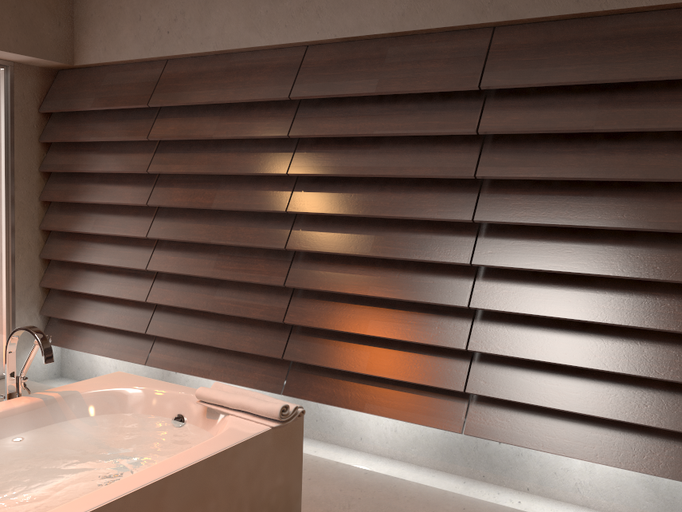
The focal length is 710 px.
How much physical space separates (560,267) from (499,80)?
2.70ft

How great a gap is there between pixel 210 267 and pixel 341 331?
0.89m

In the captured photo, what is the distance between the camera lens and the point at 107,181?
14.2 ft

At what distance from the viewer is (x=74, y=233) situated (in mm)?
4530

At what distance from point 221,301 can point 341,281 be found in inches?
30.5

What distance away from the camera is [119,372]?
2.81 metres

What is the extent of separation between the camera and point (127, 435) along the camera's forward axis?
2.35 meters

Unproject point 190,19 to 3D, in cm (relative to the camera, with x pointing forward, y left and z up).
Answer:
(391, 84, 132)

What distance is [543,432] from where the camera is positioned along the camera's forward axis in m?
3.02

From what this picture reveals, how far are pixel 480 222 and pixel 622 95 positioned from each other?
746mm

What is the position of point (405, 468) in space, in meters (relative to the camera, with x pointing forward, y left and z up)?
(3.44, -0.31, -1.03)

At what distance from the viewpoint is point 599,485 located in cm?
306

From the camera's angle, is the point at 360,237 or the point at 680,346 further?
the point at 360,237

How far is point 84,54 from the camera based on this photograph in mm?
4356

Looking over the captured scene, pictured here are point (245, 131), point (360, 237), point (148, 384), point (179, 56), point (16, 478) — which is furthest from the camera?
point (179, 56)

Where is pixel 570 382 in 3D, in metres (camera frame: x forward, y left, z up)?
(2.98, -0.95, -0.52)

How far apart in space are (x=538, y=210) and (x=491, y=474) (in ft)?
4.10

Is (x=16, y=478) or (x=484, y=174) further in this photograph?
(x=484, y=174)

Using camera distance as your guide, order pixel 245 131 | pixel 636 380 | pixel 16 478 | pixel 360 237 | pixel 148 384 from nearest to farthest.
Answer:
pixel 16 478
pixel 148 384
pixel 636 380
pixel 360 237
pixel 245 131

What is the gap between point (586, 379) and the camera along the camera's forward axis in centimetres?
295

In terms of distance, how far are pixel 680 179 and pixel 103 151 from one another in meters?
3.21

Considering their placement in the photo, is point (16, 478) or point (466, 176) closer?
point (16, 478)

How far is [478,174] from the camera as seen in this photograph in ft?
10.0
